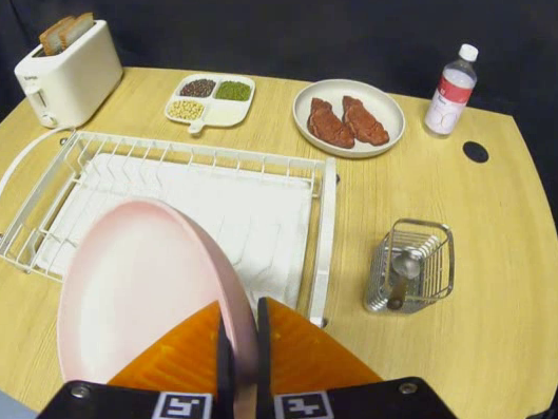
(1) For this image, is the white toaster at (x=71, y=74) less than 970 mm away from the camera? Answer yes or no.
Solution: yes
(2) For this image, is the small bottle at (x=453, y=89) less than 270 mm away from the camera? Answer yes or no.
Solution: no
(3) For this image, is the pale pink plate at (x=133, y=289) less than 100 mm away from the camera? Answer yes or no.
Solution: no
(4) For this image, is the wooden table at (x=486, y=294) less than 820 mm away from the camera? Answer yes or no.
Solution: yes
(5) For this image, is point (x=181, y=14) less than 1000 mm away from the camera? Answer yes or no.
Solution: yes
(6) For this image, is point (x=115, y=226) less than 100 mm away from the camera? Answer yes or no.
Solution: no
